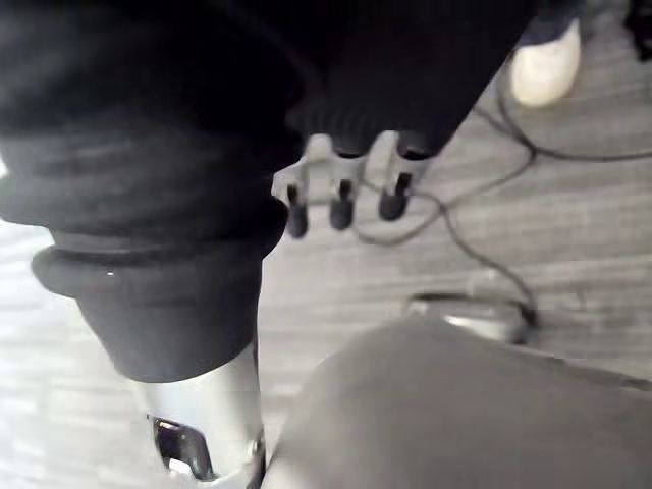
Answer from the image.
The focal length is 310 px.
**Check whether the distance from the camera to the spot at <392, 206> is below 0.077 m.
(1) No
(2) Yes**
1

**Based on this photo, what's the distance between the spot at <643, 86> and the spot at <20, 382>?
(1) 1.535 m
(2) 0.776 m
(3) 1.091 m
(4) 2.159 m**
1

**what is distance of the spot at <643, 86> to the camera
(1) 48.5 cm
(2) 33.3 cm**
1

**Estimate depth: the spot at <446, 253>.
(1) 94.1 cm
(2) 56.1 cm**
2

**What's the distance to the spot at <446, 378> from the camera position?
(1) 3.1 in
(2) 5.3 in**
2

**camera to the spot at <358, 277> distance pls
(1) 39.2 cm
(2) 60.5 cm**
2

